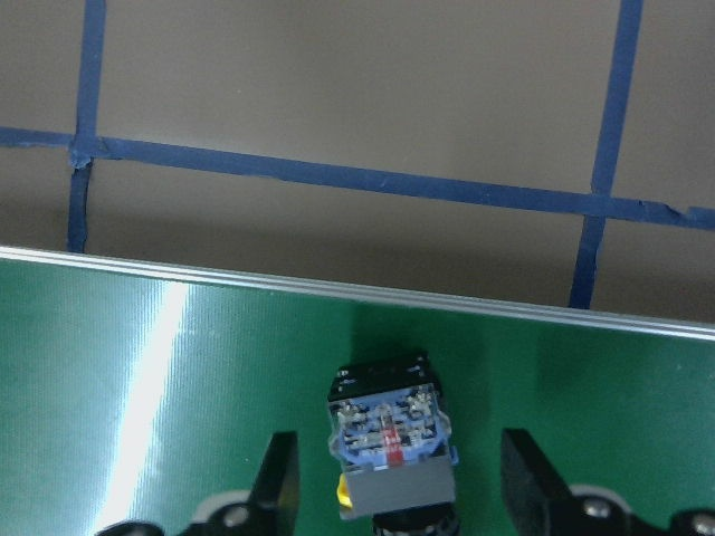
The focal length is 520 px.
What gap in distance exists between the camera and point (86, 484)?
0.620 ft

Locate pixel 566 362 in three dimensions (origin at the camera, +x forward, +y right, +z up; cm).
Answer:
(17.8, 7.1, -3.2)

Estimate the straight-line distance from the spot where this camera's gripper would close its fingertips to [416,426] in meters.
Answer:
0.010

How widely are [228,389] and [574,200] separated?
0.568 feet

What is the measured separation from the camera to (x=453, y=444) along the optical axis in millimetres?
182

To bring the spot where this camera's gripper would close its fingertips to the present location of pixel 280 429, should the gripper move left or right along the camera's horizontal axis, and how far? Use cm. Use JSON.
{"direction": "left", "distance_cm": 4.0}

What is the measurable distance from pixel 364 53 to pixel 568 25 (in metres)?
0.091

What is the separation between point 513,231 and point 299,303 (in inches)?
4.58

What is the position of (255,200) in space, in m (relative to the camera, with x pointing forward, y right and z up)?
(0.246, -0.049, 0.032)

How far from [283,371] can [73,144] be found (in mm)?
158

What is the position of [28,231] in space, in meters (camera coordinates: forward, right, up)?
(0.251, -0.161, 0.018)

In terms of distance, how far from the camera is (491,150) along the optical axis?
9.40 inches

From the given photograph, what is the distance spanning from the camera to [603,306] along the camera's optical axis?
0.246 m

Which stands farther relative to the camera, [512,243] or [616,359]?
[512,243]

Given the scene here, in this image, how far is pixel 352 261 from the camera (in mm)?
248

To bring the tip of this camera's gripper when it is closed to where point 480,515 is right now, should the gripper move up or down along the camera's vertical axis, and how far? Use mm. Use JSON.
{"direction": "down", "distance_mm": 30}

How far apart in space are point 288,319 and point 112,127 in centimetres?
14.0

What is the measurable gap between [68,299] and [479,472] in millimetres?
156

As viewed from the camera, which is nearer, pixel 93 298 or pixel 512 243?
pixel 93 298

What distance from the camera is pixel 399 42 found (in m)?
0.234

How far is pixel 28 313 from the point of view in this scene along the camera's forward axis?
0.182 m

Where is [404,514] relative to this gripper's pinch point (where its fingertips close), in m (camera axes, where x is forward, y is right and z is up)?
(0.012, 0.003, -0.024)

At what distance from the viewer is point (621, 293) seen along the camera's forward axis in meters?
0.245

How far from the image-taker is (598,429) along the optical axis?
0.180 m

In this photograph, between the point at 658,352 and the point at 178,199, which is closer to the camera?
the point at 658,352
